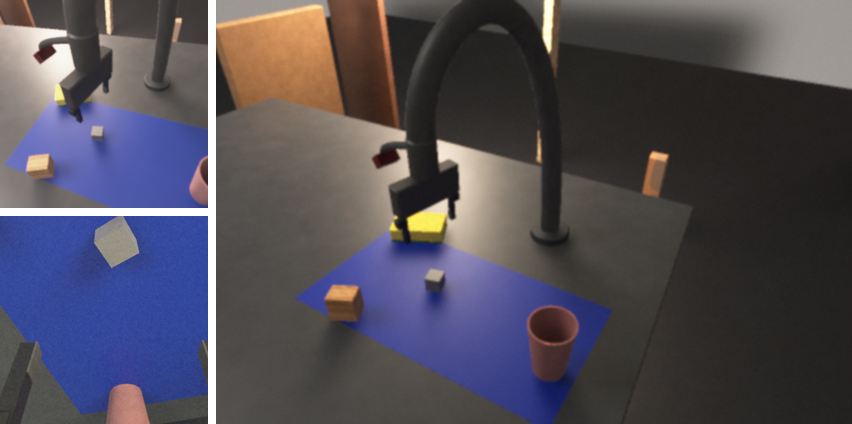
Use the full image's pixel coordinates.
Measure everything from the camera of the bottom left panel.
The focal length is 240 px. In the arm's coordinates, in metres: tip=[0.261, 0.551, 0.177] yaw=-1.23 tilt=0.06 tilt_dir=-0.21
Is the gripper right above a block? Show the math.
Block: at (116, 241)
Going straight down, the gripper lands at: (114, 254)
Error right in the picture ≈ 0.002 m
Error up in the picture ≈ 0.013 m
Picture right, in the arm's axes = (cos(yaw), sin(yaw)) = (cos(-1.23), sin(-1.23)) = (0.334, -0.942)
Picture up, in the arm's axes = (-sin(yaw), cos(yaw)) = (0.942, 0.334)
Move = error right * picture right + error up * picture up = 0.002 * (0.334, -0.942) + 0.013 * (0.942, 0.334) = (0.013, 0.002) m
Goal = tip + move = (0.261, 0.551) + (0.013, 0.002) = (0.274, 0.553) m
Distance to move = sqrt(0.013^2 + 0.002^2) = 0.013 m
Lined up (within 0.02 m)? 0.013 < 0.02, so yes
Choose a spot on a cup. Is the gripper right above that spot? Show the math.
Cup: at (128, 423)
Going straight down, the gripper lands at: (114, 254)
Error right in the picture ≈ 0.015 m
Error up in the picture ≈ -0.244 m
Picture right, in the arm's axes = (cos(yaw), sin(yaw)) = (cos(-1.23), sin(-1.23)) = (0.334, -0.942)
Picture up, in the arm's axes = (-sin(yaw), cos(yaw)) = (0.942, 0.334)
Move = error right * picture right + error up * picture up = 0.015 * (0.334, -0.942) + (-0.244) * (0.942, 0.334) = (-0.225, -0.096) m
Goal = tip + move = (0.261, 0.551) + (-0.225, -0.096) = (0.036, 0.455) m
Distance to move = sqrt((-0.225)^2 + (-0.096)^2) = 0.245 m
Lined up (within 0.02 m)? 0.245 >= 0.02, so no
